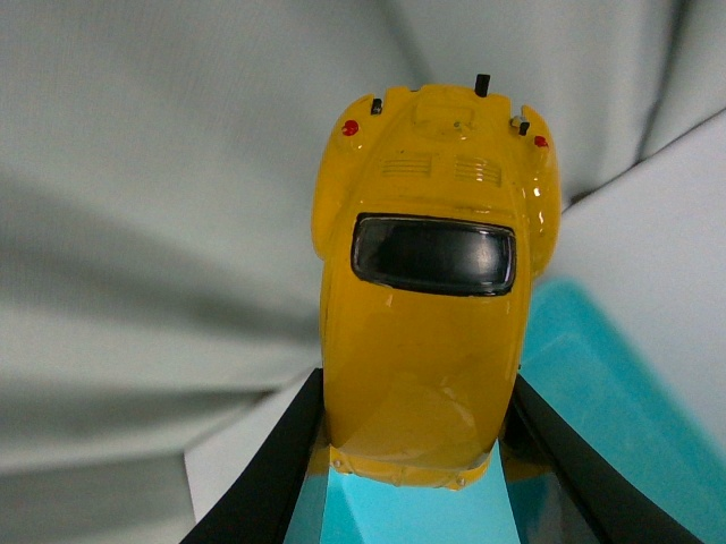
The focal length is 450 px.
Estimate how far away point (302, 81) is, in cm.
15.0
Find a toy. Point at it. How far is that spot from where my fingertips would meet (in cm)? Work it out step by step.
Where the fingertips would meet: at (402, 373), depth: about 10.2 cm
Toy: at (437, 204), depth: about 7.3 cm
Ahead = object depth - fingertip depth = 7.3 - 10.2 = -2.9 cm
Right of the fingertips: about 0.3 cm
Down from the fingertips: about -3.3 cm
Straight-line distance = sqrt(ahead^2 + right^2 + down^2) = sqrt((-2.9)^2 + 0.3^2 + (-3.3)^2) = 4.4 cm
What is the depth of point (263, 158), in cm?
16.5
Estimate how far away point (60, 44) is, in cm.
10.8
